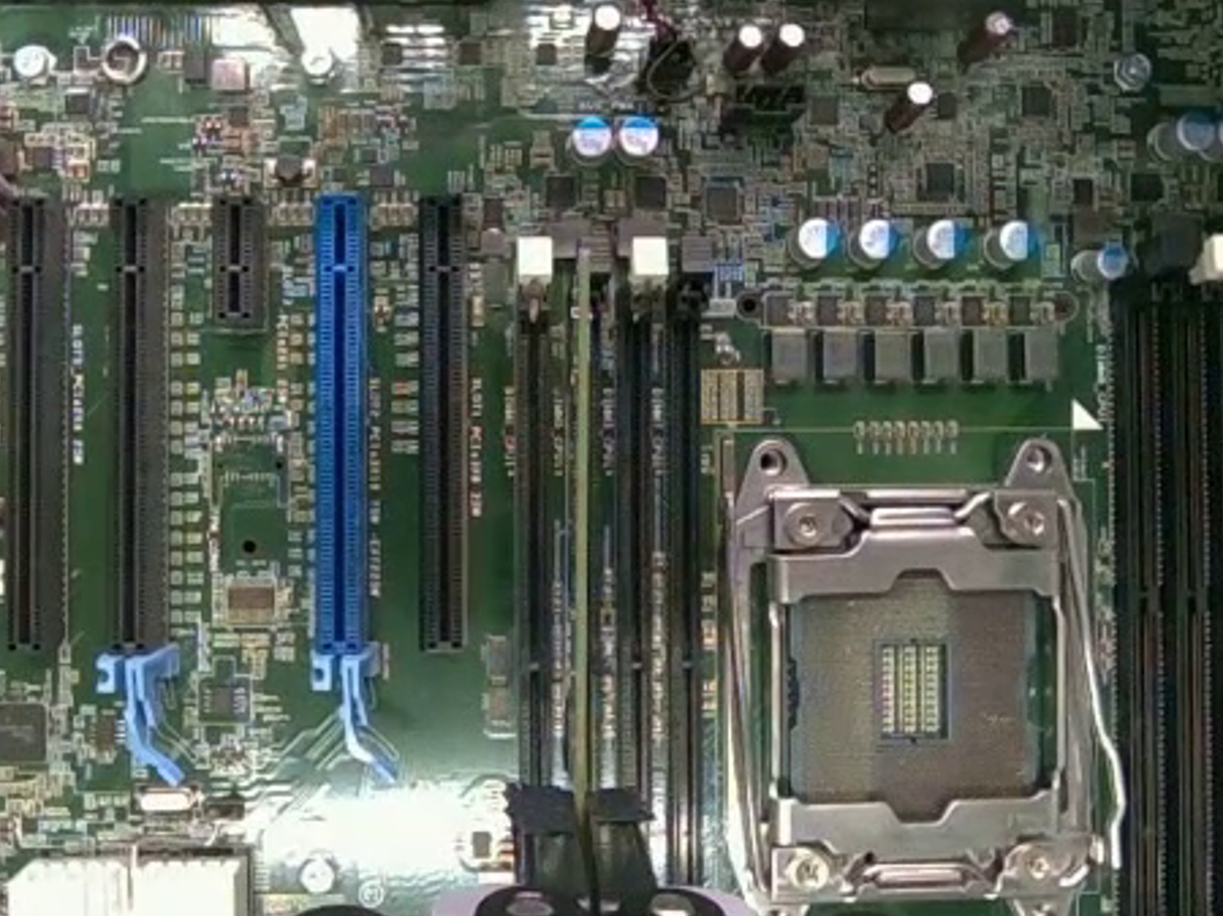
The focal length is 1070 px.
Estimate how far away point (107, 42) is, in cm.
21.9
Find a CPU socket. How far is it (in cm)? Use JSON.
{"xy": [911, 675], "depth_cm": 21.8}
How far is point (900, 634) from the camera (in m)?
0.218
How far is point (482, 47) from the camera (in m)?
0.222
